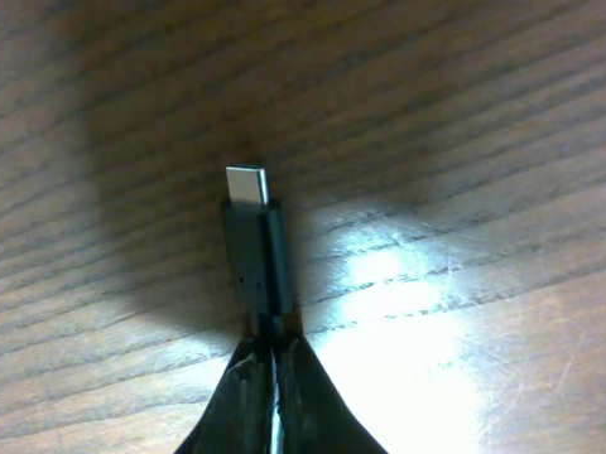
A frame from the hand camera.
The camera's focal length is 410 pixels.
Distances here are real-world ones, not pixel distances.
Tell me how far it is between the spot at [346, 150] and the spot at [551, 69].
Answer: about 3.5 cm
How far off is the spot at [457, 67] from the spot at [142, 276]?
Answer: about 7.2 cm
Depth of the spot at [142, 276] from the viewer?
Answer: about 8.5 cm
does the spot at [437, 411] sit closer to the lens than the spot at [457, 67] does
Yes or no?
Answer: no
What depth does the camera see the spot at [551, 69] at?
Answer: about 7.0 cm
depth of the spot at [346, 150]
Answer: about 7.5 cm
